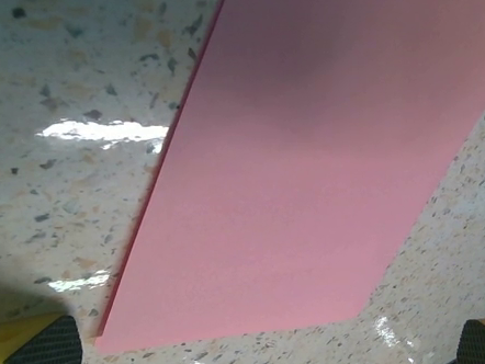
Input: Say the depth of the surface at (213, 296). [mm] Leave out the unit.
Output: 117
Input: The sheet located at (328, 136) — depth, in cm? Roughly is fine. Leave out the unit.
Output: 10
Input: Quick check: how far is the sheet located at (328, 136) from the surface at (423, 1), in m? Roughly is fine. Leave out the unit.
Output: 0.04
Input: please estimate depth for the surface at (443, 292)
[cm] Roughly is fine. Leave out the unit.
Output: 22
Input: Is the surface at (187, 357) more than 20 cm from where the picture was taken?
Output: No.
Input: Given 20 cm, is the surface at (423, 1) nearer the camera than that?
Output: Yes.
